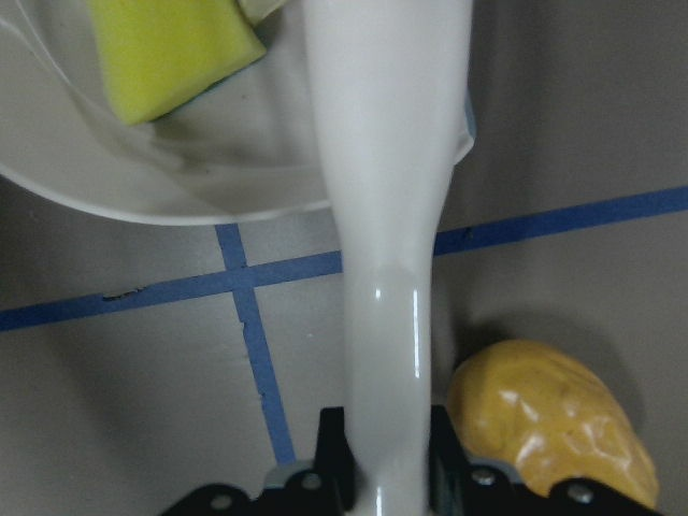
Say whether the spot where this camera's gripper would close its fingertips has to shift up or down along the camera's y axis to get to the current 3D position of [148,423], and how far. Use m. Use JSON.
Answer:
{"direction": "down", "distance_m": 0.020}

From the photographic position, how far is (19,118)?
16.6 cm

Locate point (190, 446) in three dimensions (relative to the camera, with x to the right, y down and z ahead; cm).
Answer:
(-7.7, 9.3, 23.9)

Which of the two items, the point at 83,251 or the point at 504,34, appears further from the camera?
the point at 83,251

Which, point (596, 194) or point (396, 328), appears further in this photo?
point (596, 194)

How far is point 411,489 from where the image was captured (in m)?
0.126

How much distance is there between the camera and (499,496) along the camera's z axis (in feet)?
0.349

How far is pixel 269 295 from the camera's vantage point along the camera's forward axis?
21.6cm

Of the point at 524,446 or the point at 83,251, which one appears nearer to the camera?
the point at 524,446

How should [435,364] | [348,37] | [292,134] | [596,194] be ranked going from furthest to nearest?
1. [435,364]
2. [596,194]
3. [292,134]
4. [348,37]

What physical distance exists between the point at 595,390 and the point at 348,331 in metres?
0.109

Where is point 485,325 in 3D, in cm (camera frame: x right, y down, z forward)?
(5.9, 3.1, 21.6)

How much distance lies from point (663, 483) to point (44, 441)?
0.984 ft

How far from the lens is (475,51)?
18.5 cm

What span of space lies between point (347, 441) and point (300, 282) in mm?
90

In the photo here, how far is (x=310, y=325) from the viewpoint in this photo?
0.219 m

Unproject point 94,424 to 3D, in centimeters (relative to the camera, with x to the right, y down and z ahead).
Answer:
(-12.3, 8.2, 23.8)

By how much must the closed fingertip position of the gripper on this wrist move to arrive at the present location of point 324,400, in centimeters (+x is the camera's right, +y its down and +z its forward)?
(-2.3, 0.7, 6.9)

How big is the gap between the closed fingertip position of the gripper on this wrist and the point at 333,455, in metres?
0.036

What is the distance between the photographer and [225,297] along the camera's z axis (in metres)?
0.217

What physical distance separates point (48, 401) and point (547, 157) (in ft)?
0.820

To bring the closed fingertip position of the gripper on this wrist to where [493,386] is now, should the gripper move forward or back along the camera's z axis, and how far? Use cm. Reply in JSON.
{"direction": "forward", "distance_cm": 2.5}

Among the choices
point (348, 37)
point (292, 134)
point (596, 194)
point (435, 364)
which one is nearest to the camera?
point (348, 37)

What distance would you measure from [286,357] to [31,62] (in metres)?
0.150

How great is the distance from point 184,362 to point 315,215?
0.092 m

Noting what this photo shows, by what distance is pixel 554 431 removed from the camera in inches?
6.84

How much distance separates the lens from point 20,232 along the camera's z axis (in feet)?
0.698
